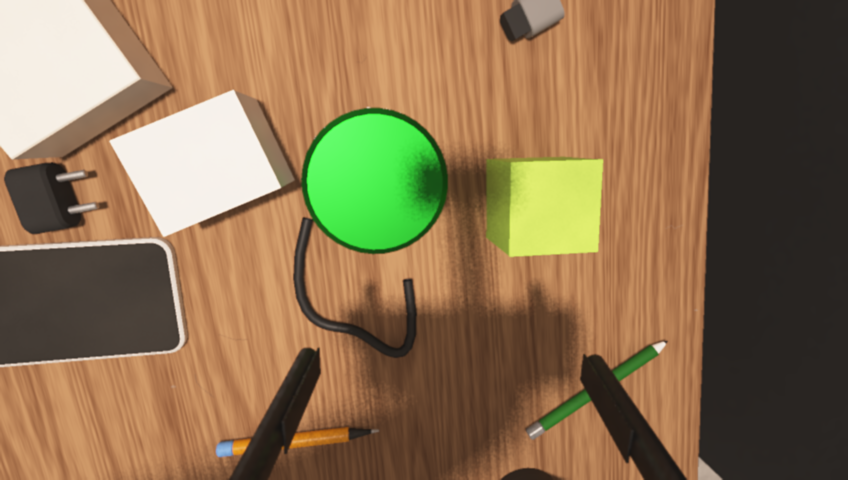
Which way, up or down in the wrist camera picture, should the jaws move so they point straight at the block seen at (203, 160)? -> Up.
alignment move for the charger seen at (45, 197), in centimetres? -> 22.2 cm left, 3.9 cm up.
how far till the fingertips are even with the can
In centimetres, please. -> Approx. 11.8 cm.
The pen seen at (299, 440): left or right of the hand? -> Left.
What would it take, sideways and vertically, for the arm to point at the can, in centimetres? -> 4.0 cm left, 4.8 cm up.
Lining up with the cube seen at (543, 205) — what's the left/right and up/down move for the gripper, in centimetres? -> 5.6 cm right, 3.5 cm up.
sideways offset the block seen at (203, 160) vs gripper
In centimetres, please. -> 12.4 cm left.
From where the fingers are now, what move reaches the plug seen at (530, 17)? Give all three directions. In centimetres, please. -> 5.1 cm right, 13.9 cm up, 15.4 cm forward.
